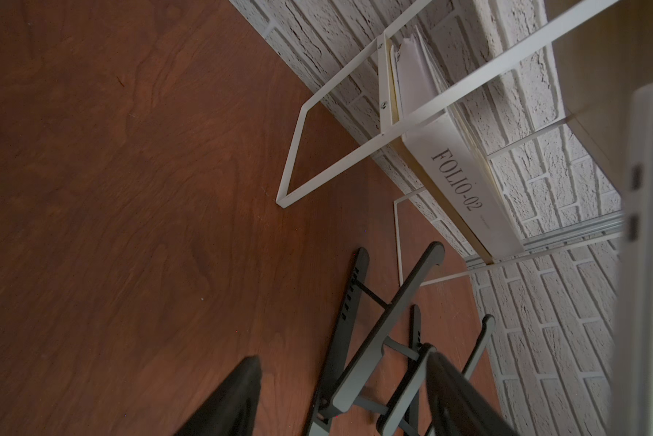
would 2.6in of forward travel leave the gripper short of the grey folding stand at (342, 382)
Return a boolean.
True
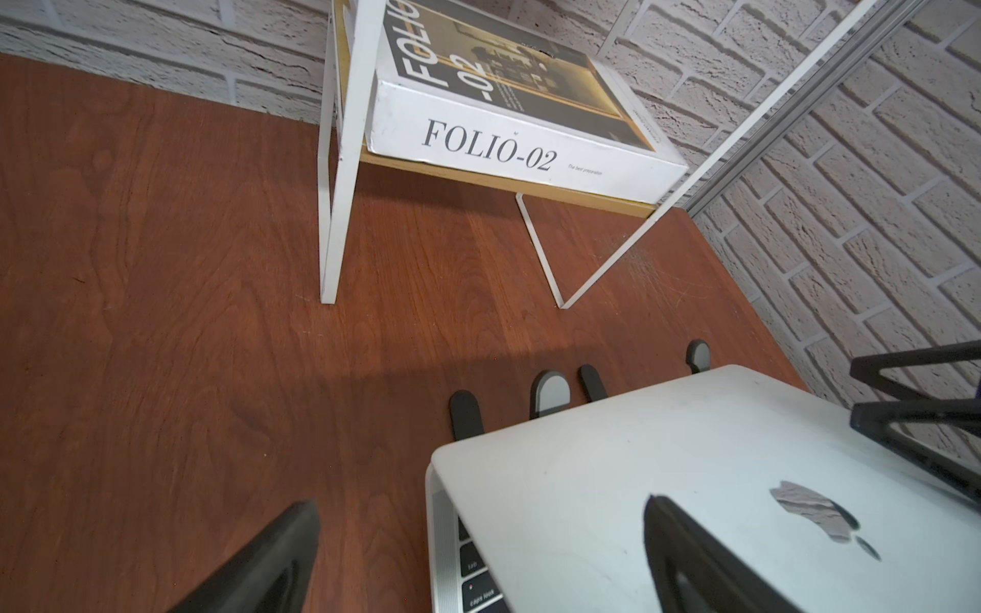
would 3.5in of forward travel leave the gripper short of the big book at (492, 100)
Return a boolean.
True
